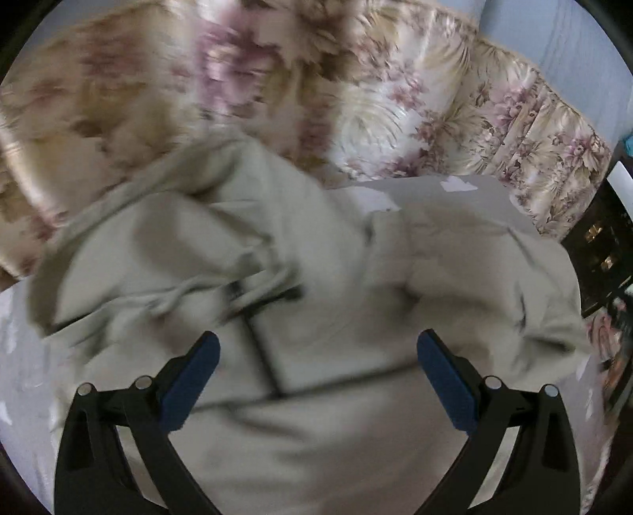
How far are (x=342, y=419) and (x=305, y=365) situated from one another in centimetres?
4.3

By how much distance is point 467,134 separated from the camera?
35.6cm

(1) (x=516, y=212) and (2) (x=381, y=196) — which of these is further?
(1) (x=516, y=212)

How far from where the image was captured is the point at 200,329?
0.138 m

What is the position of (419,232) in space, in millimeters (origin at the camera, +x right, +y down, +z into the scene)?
(88, -24, 193)

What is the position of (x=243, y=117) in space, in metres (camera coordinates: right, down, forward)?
(-0.076, -0.150, 0.217)

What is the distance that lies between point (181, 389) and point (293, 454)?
10.0 centimetres

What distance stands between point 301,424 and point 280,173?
7.67 inches

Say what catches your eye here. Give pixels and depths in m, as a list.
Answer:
- pale beige hooded jacket [324, 277]: 0.179 m
- floral curtain [277, 79]: 0.200 m

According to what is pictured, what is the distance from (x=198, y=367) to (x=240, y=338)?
63 mm

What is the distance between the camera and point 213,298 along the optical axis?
14.9cm

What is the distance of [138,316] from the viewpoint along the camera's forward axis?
126 millimetres

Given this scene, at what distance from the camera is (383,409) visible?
130 millimetres

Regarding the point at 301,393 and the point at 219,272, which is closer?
the point at 301,393

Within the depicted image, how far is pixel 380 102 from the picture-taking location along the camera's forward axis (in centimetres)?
28.7

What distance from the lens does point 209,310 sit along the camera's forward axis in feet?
0.477

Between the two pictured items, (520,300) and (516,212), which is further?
(516,212)

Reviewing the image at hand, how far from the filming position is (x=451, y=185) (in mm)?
306
